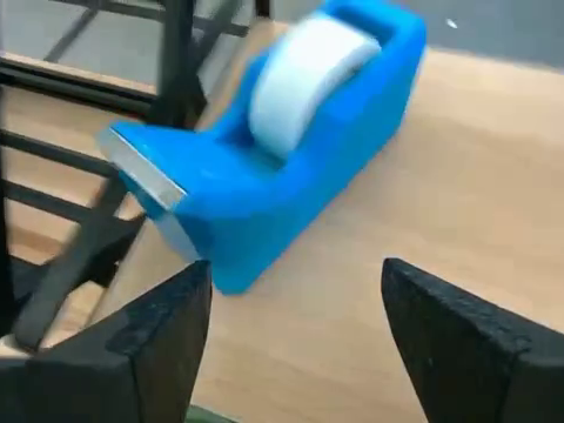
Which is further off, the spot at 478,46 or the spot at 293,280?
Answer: The spot at 478,46.
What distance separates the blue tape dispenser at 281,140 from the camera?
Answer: 0.131 m.
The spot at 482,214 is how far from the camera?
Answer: 0.150 m.
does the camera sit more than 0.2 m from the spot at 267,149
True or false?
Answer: False.
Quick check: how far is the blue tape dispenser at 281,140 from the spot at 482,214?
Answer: 0.084 m.
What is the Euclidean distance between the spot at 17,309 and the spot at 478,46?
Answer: 1.955 m.
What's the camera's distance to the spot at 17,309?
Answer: 0.171 m.
